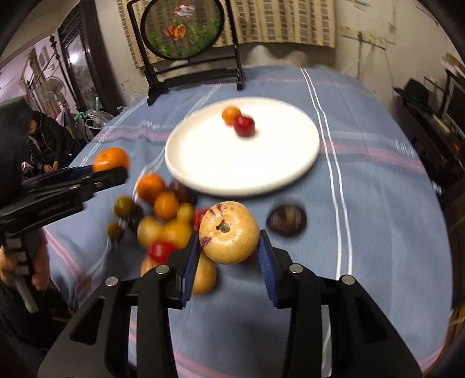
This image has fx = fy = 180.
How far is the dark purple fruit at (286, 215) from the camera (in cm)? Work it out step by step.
True span: about 3.7 cm
Endpoints: (286, 203), (286, 237)
Span in the image = 237 - 203 = 34 px
Distance from the camera = focal length * true span / span in the image = 180 * 3.7 / 34 = 19.6 cm
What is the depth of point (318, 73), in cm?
48.4
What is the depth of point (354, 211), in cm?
18.7
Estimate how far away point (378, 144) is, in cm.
23.9
